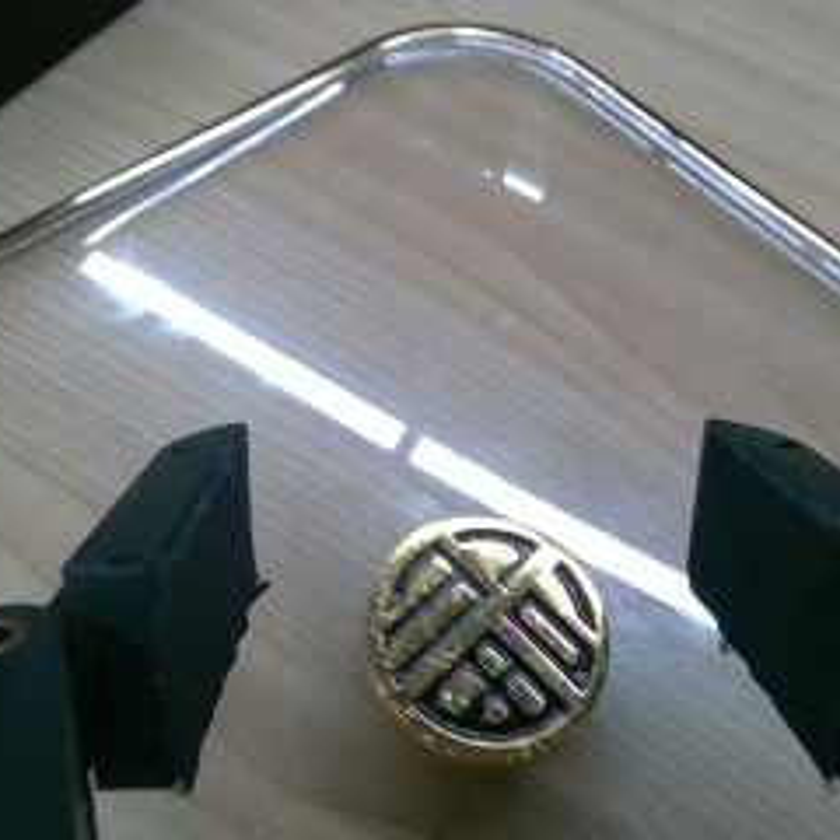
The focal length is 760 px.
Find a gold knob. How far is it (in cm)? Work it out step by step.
Position in the image: (488, 635)
Opposite edges: (488, 519), (488, 761)
Span in pixels = 761 − 519 = 242 px
Physical span ≈ 3.5 cm
Depth = focal length × physical span ÷ span in pixels = 760 × 3.5 ÷ 242 = 11.0 cm
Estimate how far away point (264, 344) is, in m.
0.15
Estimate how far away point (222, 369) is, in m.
0.15
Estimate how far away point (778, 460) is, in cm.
8.6
